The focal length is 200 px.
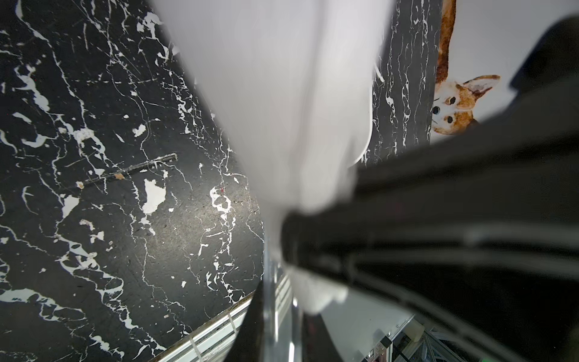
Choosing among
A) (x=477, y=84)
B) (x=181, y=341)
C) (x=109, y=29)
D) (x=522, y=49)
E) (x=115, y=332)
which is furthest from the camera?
(x=477, y=84)

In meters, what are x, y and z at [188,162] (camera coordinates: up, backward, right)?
(0.018, -0.256, -0.119)

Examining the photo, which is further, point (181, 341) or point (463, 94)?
point (463, 94)

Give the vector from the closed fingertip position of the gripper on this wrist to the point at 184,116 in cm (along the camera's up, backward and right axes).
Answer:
(11.8, -14.6, -11.8)

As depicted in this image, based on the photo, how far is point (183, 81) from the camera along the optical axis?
23.4 cm

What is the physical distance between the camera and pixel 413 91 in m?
0.460

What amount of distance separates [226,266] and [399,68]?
1.587ft

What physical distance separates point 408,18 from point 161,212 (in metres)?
0.537

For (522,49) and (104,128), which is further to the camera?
(522,49)

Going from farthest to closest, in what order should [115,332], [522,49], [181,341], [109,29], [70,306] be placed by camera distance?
[522,49] > [181,341] > [115,332] > [70,306] > [109,29]

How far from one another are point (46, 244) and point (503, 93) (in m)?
0.836

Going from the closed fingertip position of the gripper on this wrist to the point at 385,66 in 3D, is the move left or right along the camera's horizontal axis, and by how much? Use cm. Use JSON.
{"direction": "right", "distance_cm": 20.1}

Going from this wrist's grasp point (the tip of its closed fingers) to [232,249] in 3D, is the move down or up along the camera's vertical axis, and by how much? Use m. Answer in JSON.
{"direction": "down", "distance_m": 0.055}

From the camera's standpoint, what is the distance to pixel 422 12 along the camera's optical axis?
410mm

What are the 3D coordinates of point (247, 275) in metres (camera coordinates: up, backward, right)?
(-0.158, -0.346, -0.060)

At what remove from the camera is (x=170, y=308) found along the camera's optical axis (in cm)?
29.1

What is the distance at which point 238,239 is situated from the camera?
1.051 ft

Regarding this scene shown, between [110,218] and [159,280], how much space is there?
0.332ft

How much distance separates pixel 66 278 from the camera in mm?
222

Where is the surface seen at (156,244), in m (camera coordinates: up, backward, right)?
(-0.081, -0.260, -0.162)

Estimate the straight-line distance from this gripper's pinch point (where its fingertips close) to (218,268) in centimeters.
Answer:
25.5

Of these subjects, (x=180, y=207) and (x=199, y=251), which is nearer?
(x=180, y=207)

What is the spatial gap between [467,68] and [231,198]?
0.642 metres

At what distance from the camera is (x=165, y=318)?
0.952ft

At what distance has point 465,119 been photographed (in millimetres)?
536

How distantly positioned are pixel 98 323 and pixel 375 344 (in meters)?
0.791

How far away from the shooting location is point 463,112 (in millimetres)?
537
